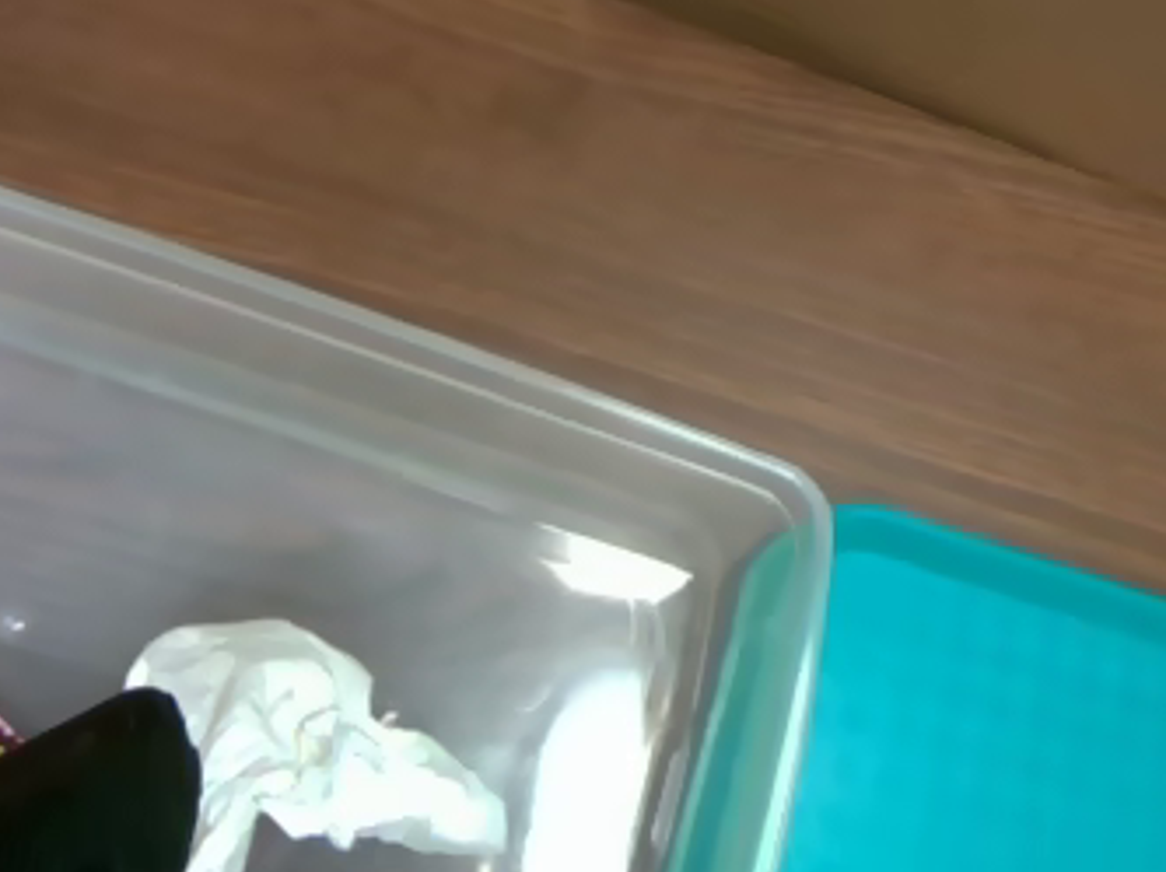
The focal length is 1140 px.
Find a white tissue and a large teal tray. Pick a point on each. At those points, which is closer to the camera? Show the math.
White tissue: pixel (306, 765), depth ≈ 31.3 cm
Large teal tray: pixel (1055, 719), depth ≈ 42.6 cm
Compare the depths: 31.3 < 42.6
Closer: white tissue
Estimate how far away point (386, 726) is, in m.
0.341
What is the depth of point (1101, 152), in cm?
52.0
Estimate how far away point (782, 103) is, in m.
0.502
